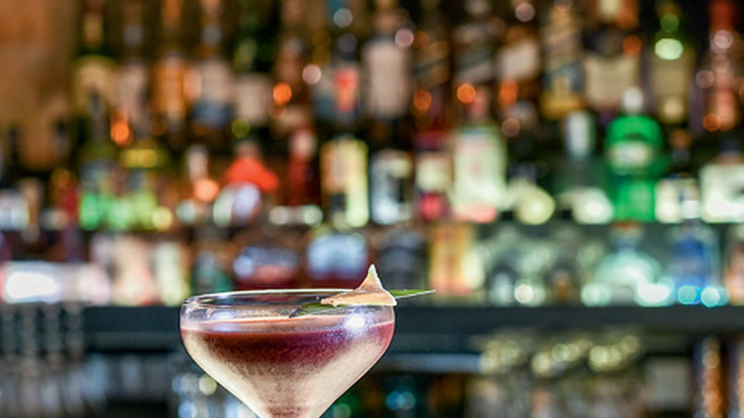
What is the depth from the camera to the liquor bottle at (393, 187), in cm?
303.5
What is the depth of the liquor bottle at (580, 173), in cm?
302.7
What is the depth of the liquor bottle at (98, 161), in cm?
324.4
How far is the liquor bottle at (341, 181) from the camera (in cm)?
312.1
